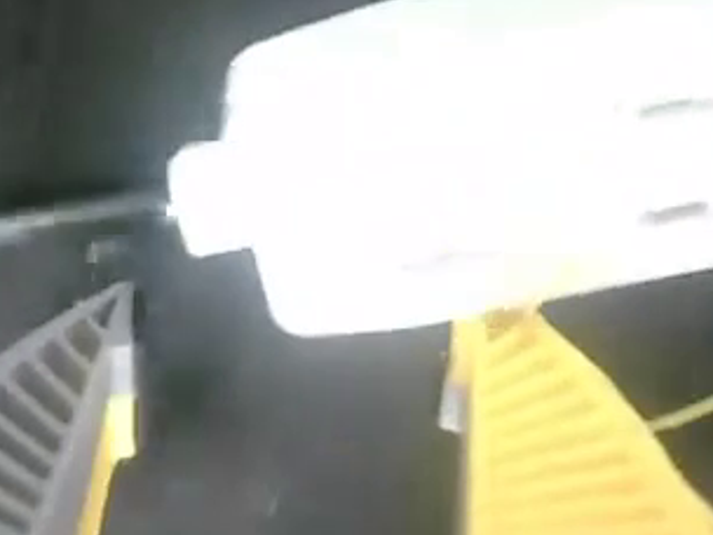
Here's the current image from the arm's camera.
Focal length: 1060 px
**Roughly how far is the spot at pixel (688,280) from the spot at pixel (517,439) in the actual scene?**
Around 5.0 centimeters.

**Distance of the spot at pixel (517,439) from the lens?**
Around 10.4 centimeters.

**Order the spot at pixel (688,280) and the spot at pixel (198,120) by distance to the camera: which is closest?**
The spot at pixel (198,120).

